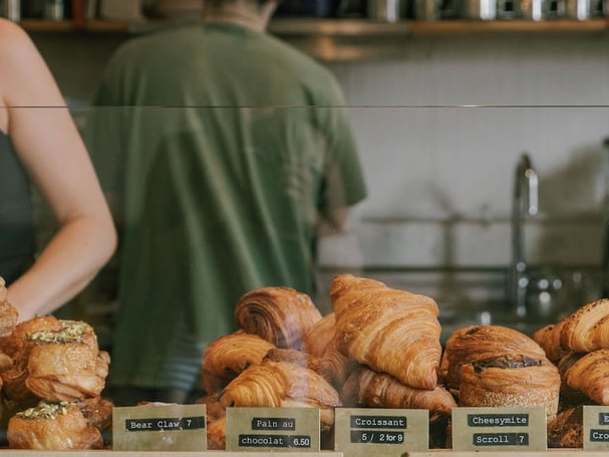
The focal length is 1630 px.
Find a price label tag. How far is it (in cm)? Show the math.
Position in the image: (273, 429)
Endpoints: (226, 428), (319, 429)
Size in pixels = √((319 - 226)² + (429 - 428)²) = 93 px
True size ≈ 9.1 cm
Distance = focal length × true size / size in pixels = 1630 × 9.1 / 93 = 159.5 cm
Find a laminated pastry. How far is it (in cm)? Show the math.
Position in the image: (388, 329)
Endpoints: (331, 285), (437, 369)
Size in pixels = √((437 - 331)² + (369 - 285)²) = 135 px
True size ≈ 13.4 cm
Distance = focal length × true size / size in pixels = 1630 × 13.4 / 135 = 161.8 cm
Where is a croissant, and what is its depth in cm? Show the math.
Position in the image: (282, 390)
Endpoints: (228, 384), (338, 396)
Size in pixels = √((338 - 228)² + (396 - 384)²) = 111 px
True size ≈ 10.9 cm
Distance = focal length × true size / size in pixels = 1630 × 10.9 / 111 = 160.1 cm
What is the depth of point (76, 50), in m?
4.519
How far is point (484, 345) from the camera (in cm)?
162.5
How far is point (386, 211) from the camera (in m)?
1.812
